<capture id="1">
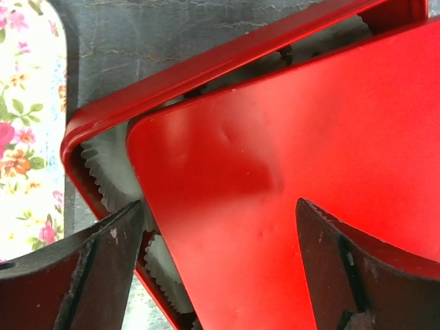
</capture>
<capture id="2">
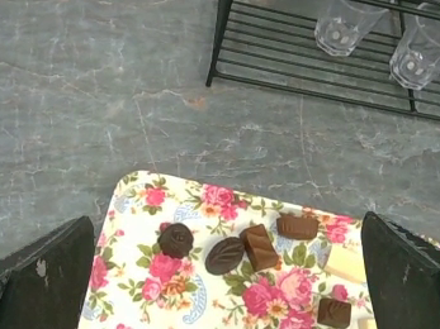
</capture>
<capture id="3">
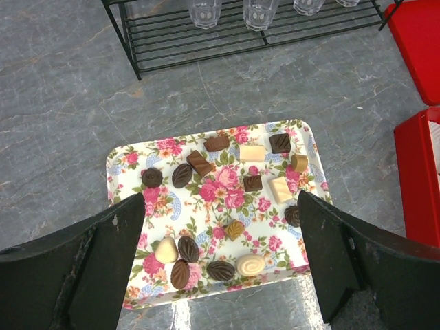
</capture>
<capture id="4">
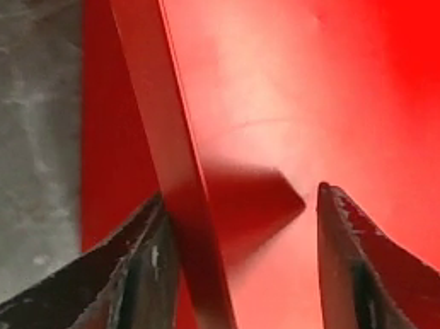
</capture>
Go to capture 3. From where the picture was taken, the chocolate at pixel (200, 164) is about 37.3 centimeters away.
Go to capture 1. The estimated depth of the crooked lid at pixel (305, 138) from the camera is 14.9 centimeters.
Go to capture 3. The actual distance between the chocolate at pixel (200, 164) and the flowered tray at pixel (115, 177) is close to 12.1 centimeters.
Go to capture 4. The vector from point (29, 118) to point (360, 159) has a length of 9.2 centimeters.
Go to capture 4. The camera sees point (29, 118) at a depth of 18.9 centimeters.
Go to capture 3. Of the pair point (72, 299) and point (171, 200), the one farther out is point (171, 200).
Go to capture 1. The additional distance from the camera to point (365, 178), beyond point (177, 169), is 4.0 centimeters.
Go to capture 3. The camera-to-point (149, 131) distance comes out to 40.2 centimeters.
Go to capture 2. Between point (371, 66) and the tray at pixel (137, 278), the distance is 33.5 centimeters.
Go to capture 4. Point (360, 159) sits 17.6 centimeters from the camera.
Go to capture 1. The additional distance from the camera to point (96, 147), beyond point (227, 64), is 4.8 centimeters.
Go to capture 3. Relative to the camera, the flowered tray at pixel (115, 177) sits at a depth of 37.5 centimeters.
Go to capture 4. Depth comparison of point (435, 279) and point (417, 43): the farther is point (417, 43).
